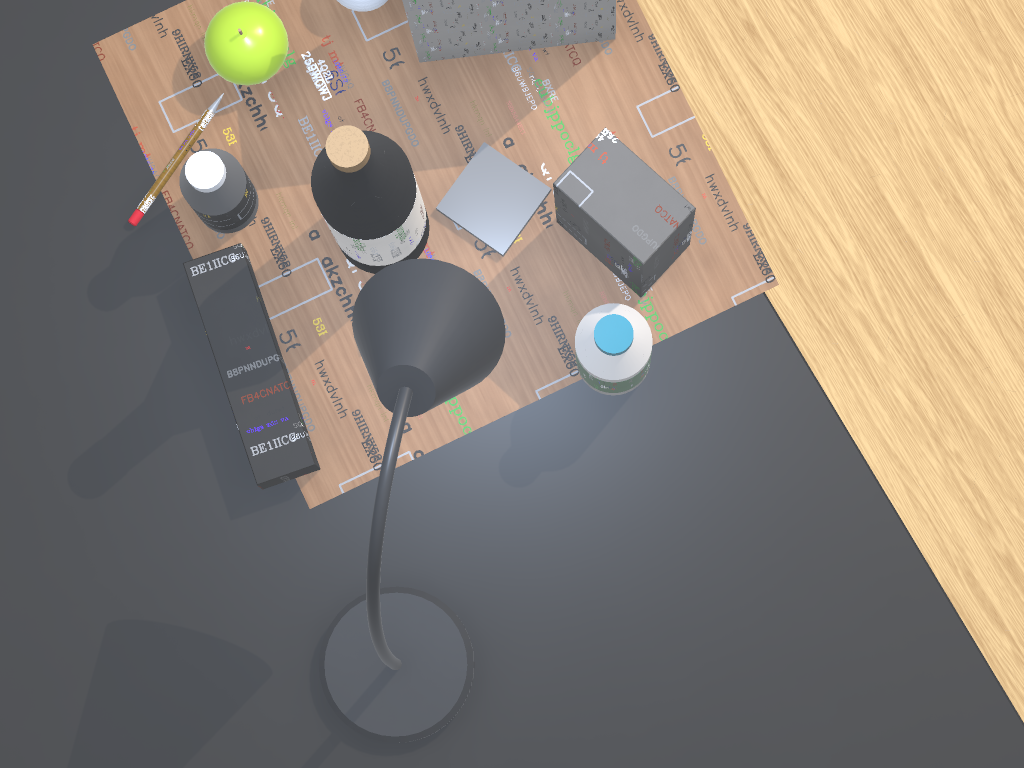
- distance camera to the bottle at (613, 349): 2.01 metres.
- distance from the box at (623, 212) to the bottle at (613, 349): 0.10 metres.
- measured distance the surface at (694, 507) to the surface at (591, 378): 0.14 metres.
